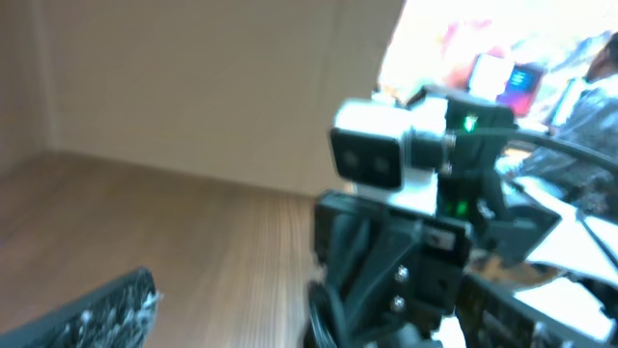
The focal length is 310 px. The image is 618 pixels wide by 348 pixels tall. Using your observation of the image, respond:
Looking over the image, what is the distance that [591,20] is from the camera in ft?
6.843

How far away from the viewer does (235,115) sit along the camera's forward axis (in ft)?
2.611

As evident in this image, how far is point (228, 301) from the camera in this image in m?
0.537

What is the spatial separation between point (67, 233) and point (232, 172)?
39.2 centimetres

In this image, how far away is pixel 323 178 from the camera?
0.892 metres

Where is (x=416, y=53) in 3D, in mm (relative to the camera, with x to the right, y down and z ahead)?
(758, -857, 2206)

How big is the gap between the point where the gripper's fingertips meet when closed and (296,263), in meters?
0.582

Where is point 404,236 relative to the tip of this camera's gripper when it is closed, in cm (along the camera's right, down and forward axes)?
(5.2, 0.0, 7.4)

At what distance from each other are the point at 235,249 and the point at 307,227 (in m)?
0.197

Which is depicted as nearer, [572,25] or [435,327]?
[435,327]

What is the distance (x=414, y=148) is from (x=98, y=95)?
839mm

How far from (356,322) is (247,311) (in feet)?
1.411

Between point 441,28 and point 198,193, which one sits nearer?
point 198,193

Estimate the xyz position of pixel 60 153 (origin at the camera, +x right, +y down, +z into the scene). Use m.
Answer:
(-0.644, -0.056, 0.800)

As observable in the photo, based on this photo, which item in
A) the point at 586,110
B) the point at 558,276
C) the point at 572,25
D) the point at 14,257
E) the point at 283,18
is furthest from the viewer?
the point at 572,25

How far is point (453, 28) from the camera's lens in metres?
2.126

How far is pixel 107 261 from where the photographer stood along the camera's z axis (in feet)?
1.796

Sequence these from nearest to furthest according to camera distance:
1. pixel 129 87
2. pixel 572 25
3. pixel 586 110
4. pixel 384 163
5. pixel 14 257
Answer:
pixel 384 163, pixel 14 257, pixel 129 87, pixel 586 110, pixel 572 25

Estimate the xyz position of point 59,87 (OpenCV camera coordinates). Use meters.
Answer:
(-0.599, -0.209, 0.741)

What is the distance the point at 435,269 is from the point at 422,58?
233.6 cm

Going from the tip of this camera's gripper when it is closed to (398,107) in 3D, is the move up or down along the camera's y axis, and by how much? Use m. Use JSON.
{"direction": "up", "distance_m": 0.072}

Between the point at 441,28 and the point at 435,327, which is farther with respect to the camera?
the point at 441,28

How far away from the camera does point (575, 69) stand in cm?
221.8

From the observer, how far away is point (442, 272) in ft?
0.597

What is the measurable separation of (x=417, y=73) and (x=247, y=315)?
2185 mm

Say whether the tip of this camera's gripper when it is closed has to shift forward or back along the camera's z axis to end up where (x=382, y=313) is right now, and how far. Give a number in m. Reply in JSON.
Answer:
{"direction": "forward", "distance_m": 0.079}

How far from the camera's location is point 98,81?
29.13 inches
